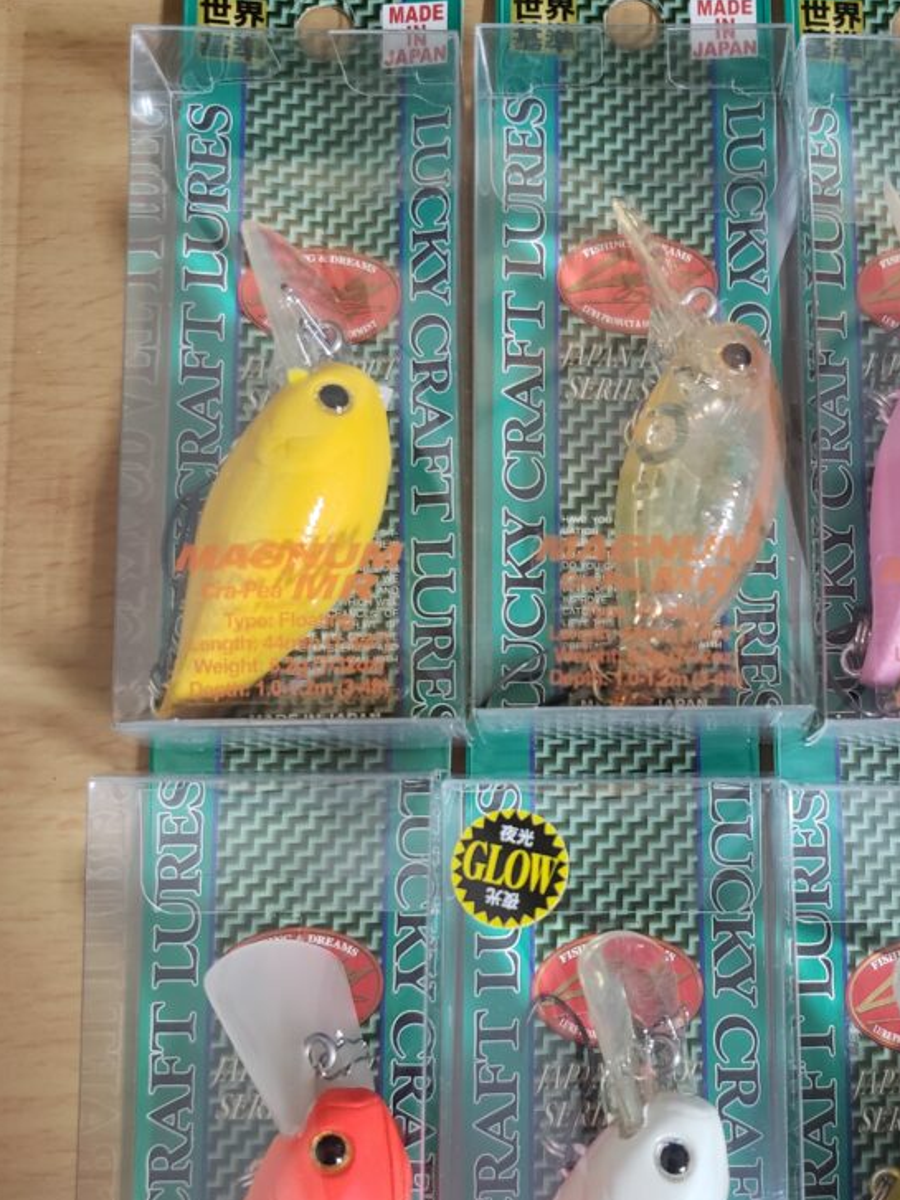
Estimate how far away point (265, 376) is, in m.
0.136
